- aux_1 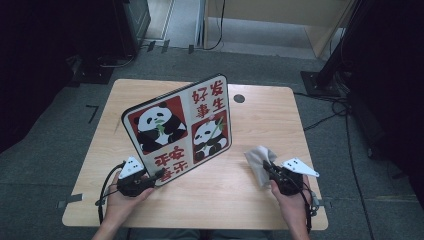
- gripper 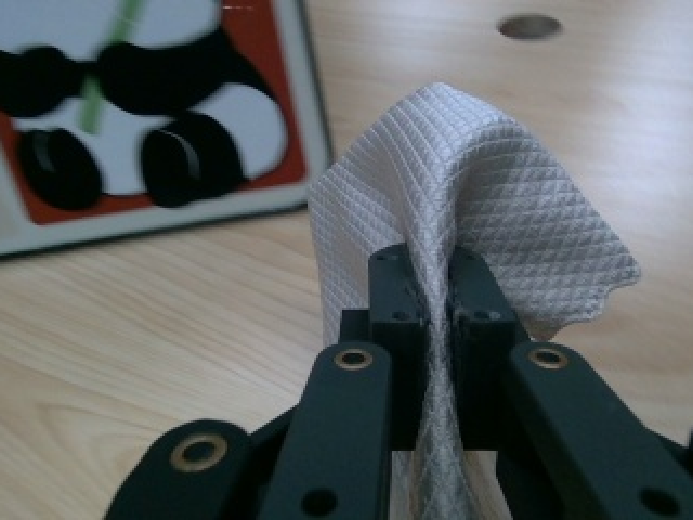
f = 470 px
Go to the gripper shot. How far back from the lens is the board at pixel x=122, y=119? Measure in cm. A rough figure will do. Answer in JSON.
{"estimate_cm": 23}
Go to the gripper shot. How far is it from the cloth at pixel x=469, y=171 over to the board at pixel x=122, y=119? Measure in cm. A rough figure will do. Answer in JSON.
{"estimate_cm": 19}
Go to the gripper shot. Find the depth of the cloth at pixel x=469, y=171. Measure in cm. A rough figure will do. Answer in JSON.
{"estimate_cm": 10}
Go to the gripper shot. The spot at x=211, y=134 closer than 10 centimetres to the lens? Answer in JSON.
{"estimate": false}
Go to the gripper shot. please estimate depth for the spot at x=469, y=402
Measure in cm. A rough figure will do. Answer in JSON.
{"estimate_cm": 8}
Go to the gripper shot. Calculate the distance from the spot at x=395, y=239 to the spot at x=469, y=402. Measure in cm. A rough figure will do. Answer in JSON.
{"estimate_cm": 4}
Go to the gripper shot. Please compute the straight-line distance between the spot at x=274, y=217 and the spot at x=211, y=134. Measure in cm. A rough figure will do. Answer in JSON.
{"estimate_cm": 5}
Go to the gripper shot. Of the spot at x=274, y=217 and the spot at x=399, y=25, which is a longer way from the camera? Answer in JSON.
{"estimate": "spot at x=399, y=25"}
